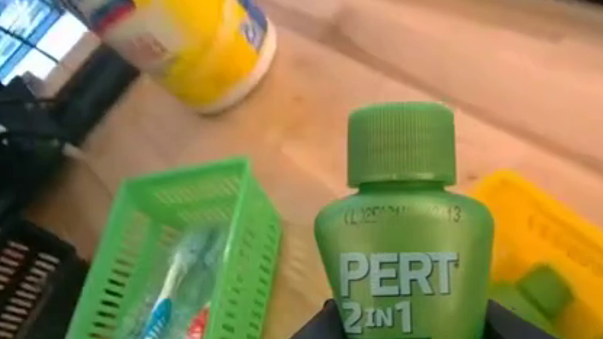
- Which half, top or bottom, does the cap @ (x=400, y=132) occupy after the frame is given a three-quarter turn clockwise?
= top
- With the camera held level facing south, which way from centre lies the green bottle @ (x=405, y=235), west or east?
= west
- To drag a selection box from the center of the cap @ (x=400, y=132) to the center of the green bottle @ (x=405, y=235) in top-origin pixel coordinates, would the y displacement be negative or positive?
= positive
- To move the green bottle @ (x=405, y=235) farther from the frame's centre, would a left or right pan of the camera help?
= left
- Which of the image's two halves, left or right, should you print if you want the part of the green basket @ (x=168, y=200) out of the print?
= right
